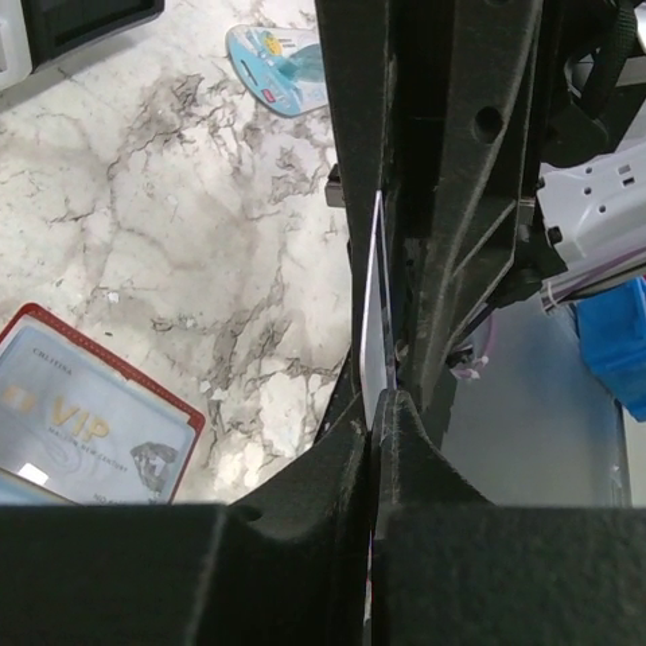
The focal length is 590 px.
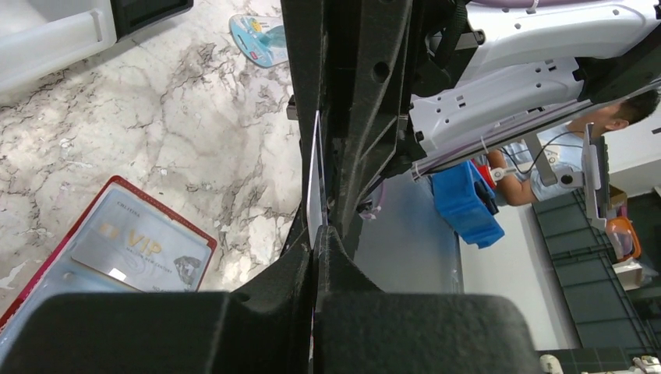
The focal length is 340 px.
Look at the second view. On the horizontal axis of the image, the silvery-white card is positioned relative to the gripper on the left.
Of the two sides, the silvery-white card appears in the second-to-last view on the left.
